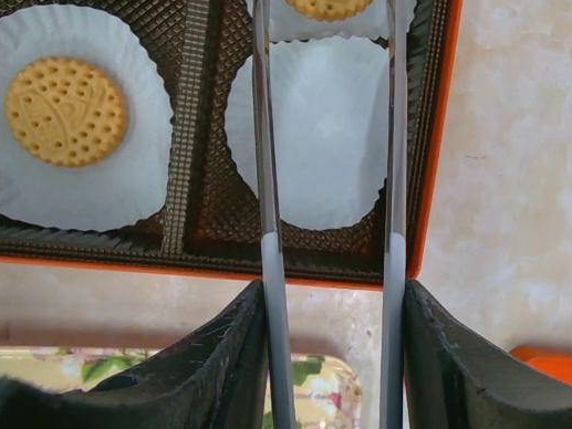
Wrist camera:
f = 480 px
Q1. distance from the spot at pixel 520,91 to the spot at pixel 66,349?
A) 0.279 m
B) 0.158 m
A1. A) 0.279 m

Q2. does the spot at pixel 209,257 sit further than 0.37 m away from the lens
A) Yes
B) No
A2. B) No

Q3. In this picture, how far from the camera is the spot at pixel 66,349?
A) 0.472 m
B) 0.905 m
C) 0.246 m
A3. C) 0.246 m

